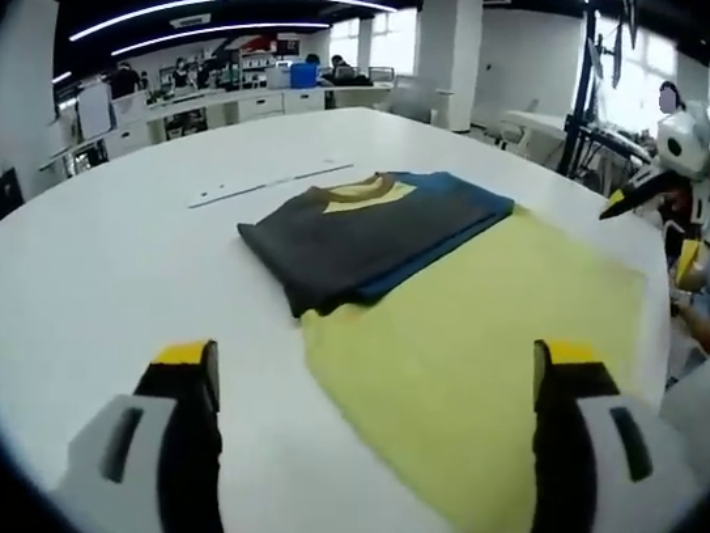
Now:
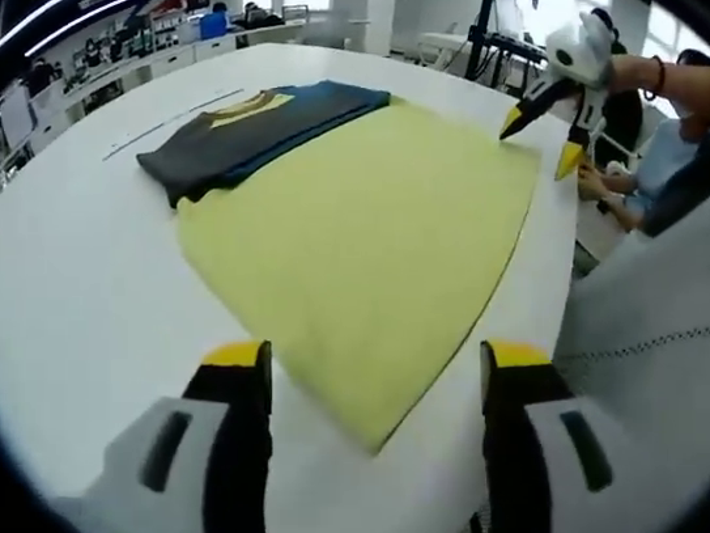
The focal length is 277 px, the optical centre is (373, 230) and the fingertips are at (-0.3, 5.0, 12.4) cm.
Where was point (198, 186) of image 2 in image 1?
[330, 299]
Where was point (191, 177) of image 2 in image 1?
[321, 284]
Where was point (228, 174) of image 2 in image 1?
[363, 290]
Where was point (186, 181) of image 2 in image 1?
[315, 288]
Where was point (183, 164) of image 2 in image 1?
[301, 256]
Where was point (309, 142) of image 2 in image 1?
[444, 257]
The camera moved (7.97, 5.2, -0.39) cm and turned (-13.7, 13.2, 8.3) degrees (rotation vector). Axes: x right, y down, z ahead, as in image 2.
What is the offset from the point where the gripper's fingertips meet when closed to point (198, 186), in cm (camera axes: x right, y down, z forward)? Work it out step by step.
In image 1: (330, 299)
Lens distortion: too large to triangulate
Depth ≈ 21.7 cm
Right of the camera ≈ -16.3 cm
Down from the camera ≈ -4.0 cm
From the fingertips = (right, down, depth) − fingertips = (-16.3, -4.0, 21.7) − (-0.3, 5.0, 12.4) = (-16.0, -9.0, 9.3) cm
Between the fingers? no
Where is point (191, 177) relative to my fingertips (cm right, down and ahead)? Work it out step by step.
In image 1: (321, 284)
Lens distortion: too large to triangulate
Depth ≈ 22.4 cm
Right of the camera ≈ -17.7 cm
Down from the camera ≈ -5.1 cm
From the fingertips = (right, down, depth) − fingertips = (-17.7, -5.1, 22.4) − (-0.3, 5.0, 12.4) = (-17.4, -10.1, 10.0) cm
Between the fingers? no
